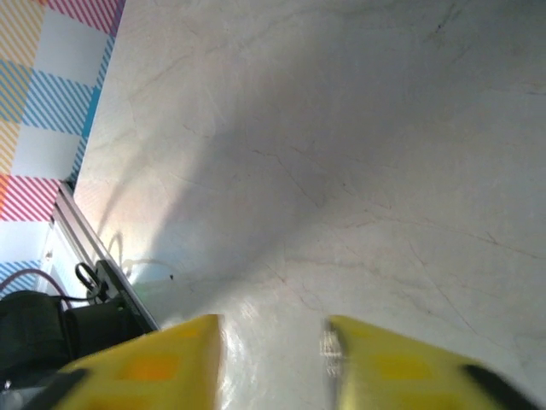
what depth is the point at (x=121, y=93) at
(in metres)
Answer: I'd estimate 0.464 metres.
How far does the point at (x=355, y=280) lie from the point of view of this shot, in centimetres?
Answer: Somewhere near 23.1 centimetres.
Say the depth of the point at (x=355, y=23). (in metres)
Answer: Somewhere near 0.241 metres.
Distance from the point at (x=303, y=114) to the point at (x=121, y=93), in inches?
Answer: My estimate is 12.5 inches.
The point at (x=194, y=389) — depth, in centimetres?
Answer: That's 6.9 centimetres.
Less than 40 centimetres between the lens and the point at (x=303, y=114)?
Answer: Yep.
